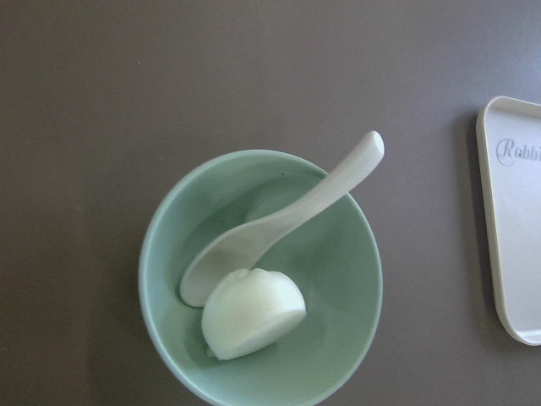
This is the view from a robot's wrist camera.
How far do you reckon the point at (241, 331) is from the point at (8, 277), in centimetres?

distance from the point at (241, 331) to the point at (8, 277) is roughly 12.6 cm

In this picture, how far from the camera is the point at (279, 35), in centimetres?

Relative to the camera, the point at (279, 35) sits at a depth of 29.8 cm.

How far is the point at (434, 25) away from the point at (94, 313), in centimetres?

The estimated distance from the point at (94, 313) to the point at (434, 25) is 37.0 cm.

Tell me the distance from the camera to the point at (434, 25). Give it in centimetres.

The range from the camera to the point at (434, 25) is 36.7 cm.

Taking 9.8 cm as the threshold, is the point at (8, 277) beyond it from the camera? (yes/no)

Yes

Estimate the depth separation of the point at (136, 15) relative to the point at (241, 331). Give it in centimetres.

The depth offset of the point at (136, 15) relative to the point at (241, 331) is 5.0 cm.

